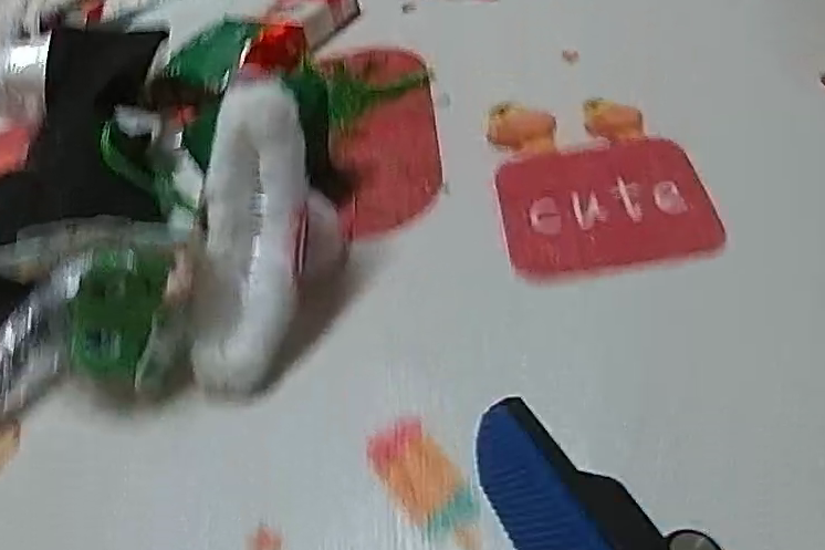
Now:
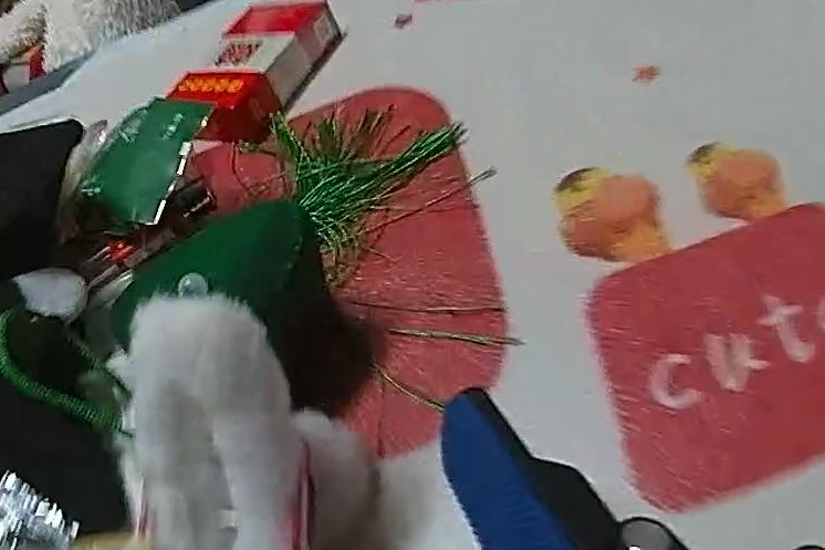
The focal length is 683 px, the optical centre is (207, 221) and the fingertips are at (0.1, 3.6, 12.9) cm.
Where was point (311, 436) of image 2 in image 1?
[312, 208]
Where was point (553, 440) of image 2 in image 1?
[461, 243]
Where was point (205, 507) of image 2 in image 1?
[243, 219]
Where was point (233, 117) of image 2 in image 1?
[273, 50]
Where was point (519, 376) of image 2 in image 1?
[443, 207]
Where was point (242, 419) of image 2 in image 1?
[280, 149]
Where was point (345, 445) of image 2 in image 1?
[331, 220]
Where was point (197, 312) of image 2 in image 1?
[264, 90]
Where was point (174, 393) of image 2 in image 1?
[241, 133]
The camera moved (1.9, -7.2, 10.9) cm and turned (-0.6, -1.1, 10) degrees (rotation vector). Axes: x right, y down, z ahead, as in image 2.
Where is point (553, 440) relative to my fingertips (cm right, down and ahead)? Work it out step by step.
Same point in image 1: (461, 243)
Lens distortion: too large to triangulate
Depth ≈ 15.7 cm
Right of the camera ≈ 9.1 cm
Down from the camera ≈ 5.8 cm
From the fingertips = (right, down, depth) - fingertips = (9.1, 5.8, 15.7) - (0.1, 3.6, 12.9) = (9.0, 2.2, 2.8) cm
If I closed now, would that point be between the fingertips? no
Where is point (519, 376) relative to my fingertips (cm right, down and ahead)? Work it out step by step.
Same point in image 1: (443, 207)
Lens distortion: too large to triangulate
Depth ≈ 17.6 cm
Right of the camera ≈ 8.8 cm
Down from the camera ≈ 4.4 cm
From the fingertips = (right, down, depth) - fingertips = (8.8, 4.4, 17.6) - (0.1, 3.6, 12.9) = (8.7, 0.8, 4.7) cm
If I closed now, would that point be between the fingertips? no
